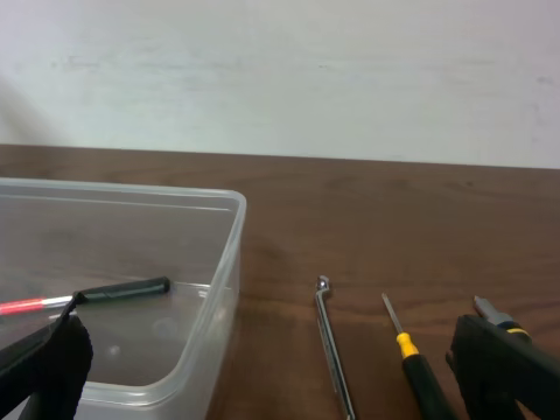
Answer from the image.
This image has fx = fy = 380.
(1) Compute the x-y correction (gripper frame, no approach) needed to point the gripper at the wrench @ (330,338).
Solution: 5.0 cm to the right; 15.1 cm down
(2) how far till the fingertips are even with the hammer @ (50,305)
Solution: 19.6 cm
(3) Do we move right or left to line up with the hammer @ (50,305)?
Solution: left
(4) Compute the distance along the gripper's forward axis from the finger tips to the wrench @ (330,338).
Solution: 16.2 cm
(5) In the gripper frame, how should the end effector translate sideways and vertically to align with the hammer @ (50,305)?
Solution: 19.4 cm to the left; 14.6 cm down
